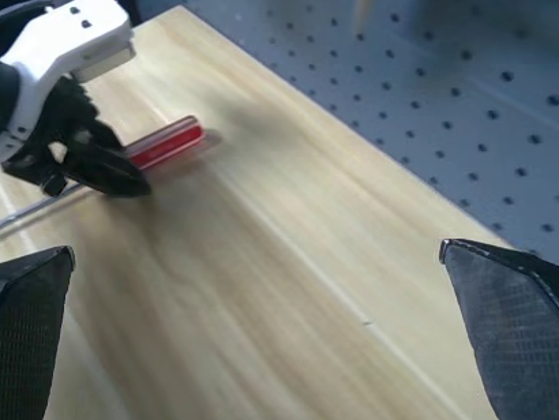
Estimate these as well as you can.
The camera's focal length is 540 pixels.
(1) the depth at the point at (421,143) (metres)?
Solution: around 0.354 m
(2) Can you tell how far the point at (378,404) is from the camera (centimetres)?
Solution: around 28.5 cm
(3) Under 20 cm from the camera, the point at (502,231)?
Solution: no
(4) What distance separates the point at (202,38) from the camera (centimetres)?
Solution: around 51.0 cm
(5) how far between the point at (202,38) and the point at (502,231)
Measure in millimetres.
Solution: around 322 mm
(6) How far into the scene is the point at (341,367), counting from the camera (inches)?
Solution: around 11.8 in
